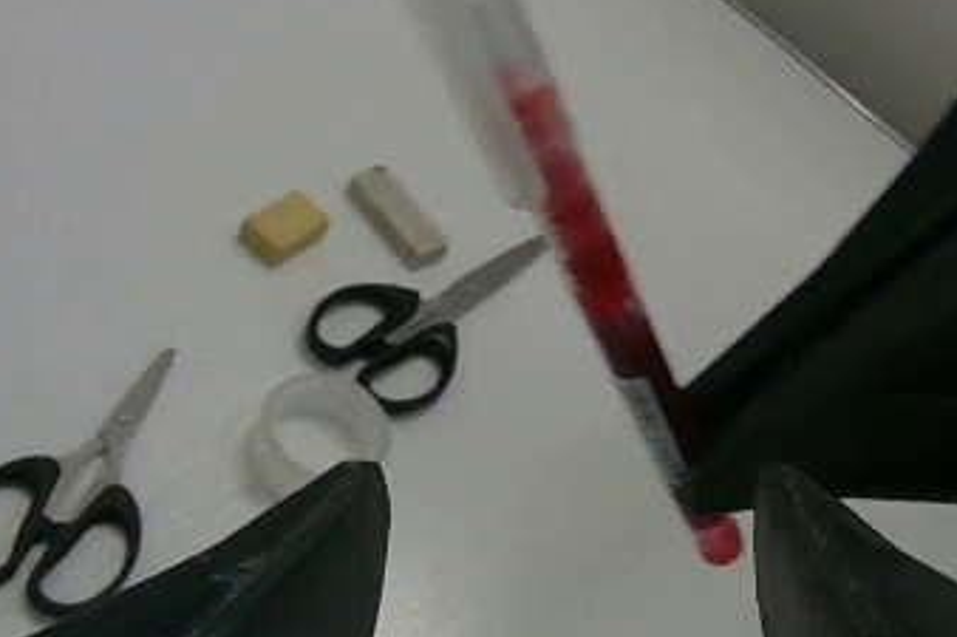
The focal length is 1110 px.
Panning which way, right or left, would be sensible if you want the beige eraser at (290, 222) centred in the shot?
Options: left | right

left

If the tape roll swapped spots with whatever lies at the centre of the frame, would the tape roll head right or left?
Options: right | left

right

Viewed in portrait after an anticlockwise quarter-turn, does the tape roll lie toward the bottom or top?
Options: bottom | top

bottom

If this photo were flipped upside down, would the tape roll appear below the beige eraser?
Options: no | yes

no

